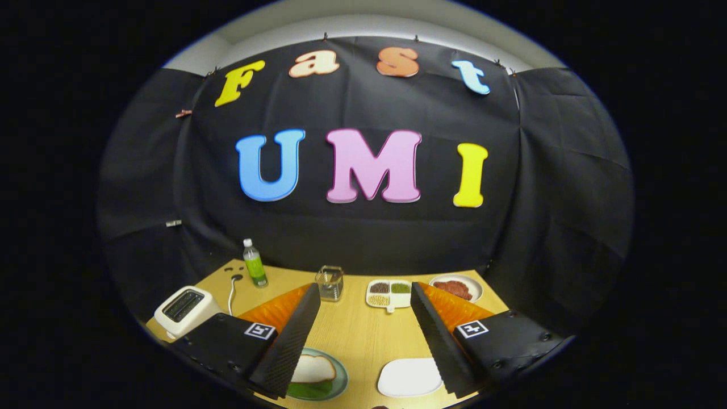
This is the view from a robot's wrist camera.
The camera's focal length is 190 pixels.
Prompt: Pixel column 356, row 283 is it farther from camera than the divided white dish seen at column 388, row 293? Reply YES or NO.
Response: YES

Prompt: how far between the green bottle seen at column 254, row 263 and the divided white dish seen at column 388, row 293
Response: Approximately 47.6cm

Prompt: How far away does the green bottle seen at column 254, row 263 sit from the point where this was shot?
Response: Approximately 53.8cm

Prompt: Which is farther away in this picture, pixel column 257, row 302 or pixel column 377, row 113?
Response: Pixel column 377, row 113

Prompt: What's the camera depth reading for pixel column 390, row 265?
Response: Approximately 76.8cm

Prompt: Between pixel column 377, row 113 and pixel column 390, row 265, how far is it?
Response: Approximately 72.3cm

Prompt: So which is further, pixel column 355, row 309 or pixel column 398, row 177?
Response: Pixel column 398, row 177

